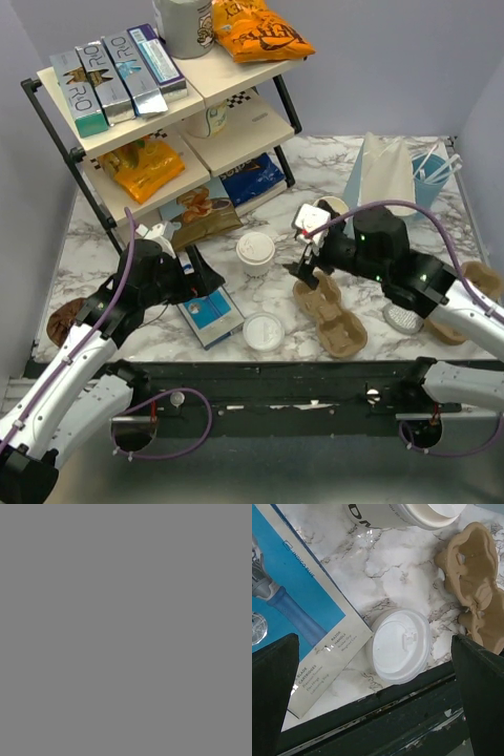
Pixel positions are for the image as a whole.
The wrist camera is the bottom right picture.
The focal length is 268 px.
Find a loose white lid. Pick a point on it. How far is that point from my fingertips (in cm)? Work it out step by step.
Where the fingertips would meet: at (375, 639), depth ~ 14.9 cm
Loose white lid: at (402, 645), depth ~ 33.7 cm
Ahead = object depth - fingertip depth = 33.7 - 14.9 = 18.8 cm
Right of the fingertips ~ 2.6 cm
Down from the fingertips ~ 3.2 cm
Total distance = sqrt(ahead**2 + right**2 + down**2) = sqrt(18.8**2 + 2.6**2 + 3.2**2) = 19.2 cm
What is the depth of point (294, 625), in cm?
24.3
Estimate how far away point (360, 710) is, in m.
0.34
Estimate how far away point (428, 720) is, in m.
0.41
